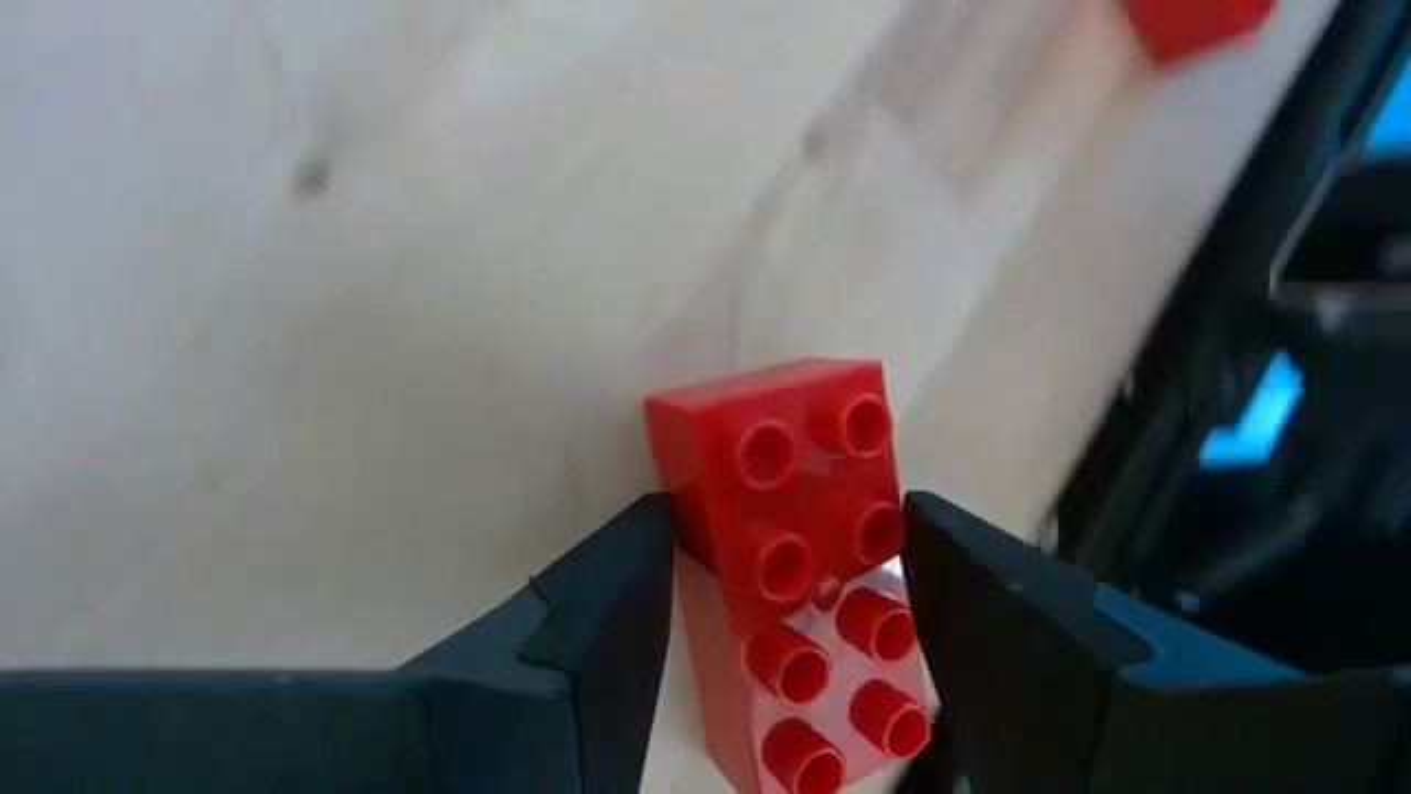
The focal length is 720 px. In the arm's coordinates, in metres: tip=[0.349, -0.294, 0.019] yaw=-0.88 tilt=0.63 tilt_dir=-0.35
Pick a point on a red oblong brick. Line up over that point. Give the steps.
Red oblong brick: pixel (796, 550)
Where the gripper would land: (777, 529)
Gap right in the picture ≈ -0.005 m, ignoring height (the point only appears right of the landing spot because of the viewpoint)
Gap up in the picture ≈ 0.000 m
Picture right, in the arm's axes = (cos(yaw), sin(yaw)) = (cos(-0.88), sin(-0.88)) = (0.637, -0.771)
Picture up, in the arm's axes = (-sin(yaw), cos(yaw)) = (0.771, 0.637)
Move = gap right * picture right + gap up * picture up = -0.005 * (0.637, -0.771) + 0.000 * (0.771, 0.637) = (-0.003, 0.004) m
Goal = tip + move = (0.349, -0.294) + (-0.003, 0.004) = (0.346, -0.290) m
Distance to move = sqrt((-0.003)^2 + 0.004^2) = 0.005 m
Lined up before moving (within 0.02 m)? 0.005 < 0.02, so yes
